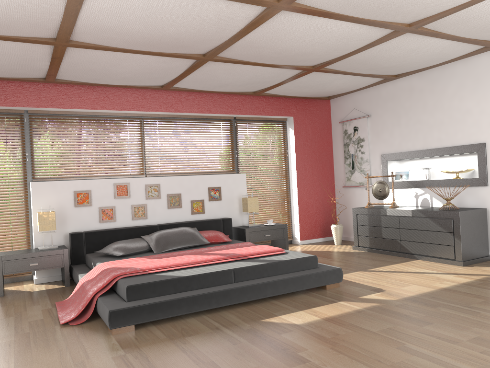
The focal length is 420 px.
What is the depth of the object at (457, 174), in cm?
545.4
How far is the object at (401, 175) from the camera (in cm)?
621.1
